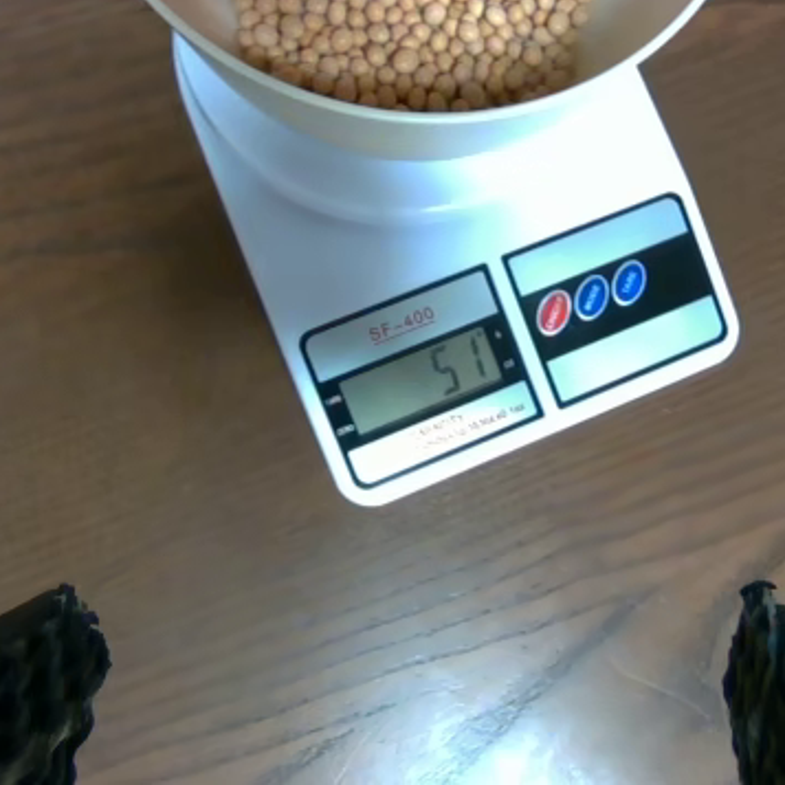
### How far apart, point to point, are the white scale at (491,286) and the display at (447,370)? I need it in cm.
3.2 cm

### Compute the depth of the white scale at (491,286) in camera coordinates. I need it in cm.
24.3 cm

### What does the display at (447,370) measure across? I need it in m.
0.019 m

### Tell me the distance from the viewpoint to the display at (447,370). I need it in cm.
24.1 cm

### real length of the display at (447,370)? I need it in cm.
5.2 cm

